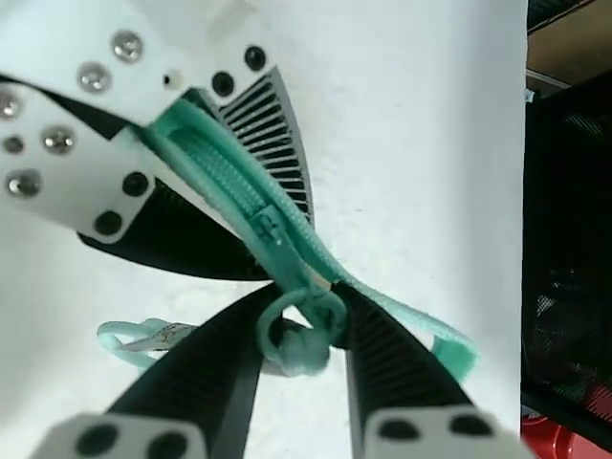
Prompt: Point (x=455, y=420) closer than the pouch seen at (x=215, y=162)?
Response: yes

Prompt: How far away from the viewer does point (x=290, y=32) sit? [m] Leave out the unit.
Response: 0.368

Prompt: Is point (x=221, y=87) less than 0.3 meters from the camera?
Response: yes

